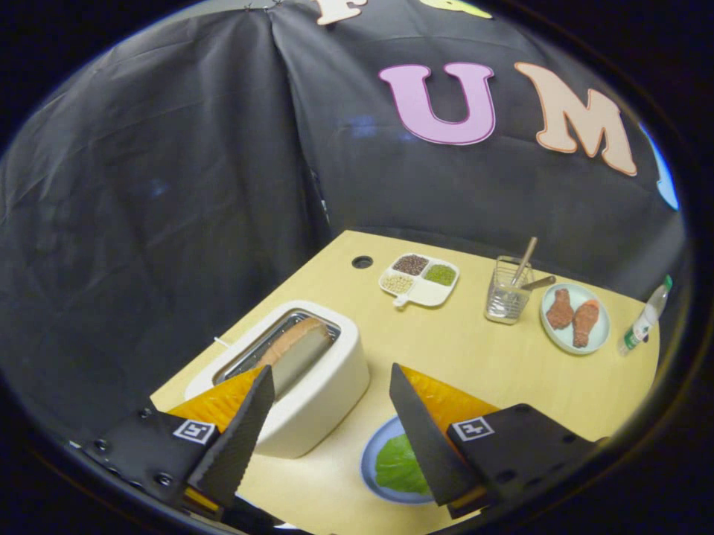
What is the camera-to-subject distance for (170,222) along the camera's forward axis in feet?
1.564

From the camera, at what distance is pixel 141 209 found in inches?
15.83

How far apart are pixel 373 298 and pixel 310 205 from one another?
0.491 m

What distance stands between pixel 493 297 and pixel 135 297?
81.5 centimetres

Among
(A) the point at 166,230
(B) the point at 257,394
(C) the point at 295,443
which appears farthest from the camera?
(A) the point at 166,230

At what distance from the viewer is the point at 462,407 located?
0.279ft

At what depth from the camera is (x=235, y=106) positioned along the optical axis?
0.495 meters

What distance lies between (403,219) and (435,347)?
0.476 meters

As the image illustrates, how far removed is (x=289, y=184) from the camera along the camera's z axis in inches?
28.61

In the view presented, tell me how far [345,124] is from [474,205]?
45.5 centimetres

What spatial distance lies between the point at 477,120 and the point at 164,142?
2.600 feet

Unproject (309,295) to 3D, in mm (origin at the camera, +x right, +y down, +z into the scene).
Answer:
(-106, 72, 534)

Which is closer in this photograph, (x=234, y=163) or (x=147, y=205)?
(x=147, y=205)

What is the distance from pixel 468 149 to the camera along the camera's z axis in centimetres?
52.0

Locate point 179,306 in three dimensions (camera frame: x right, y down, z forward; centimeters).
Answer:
(-48.8, 11.9, 53.6)

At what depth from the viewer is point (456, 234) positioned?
685 mm

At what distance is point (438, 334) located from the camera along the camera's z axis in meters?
0.411

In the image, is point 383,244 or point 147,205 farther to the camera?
point 383,244

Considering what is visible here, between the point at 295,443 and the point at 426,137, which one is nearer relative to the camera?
the point at 295,443

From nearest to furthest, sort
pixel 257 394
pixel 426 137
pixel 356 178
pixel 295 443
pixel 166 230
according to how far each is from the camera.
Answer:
pixel 257 394 < pixel 295 443 < pixel 166 230 < pixel 426 137 < pixel 356 178

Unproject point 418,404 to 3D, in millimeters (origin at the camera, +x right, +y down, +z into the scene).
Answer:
(30, 71, 92)

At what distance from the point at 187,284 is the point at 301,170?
1.775 ft

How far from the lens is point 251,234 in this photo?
0.682 m
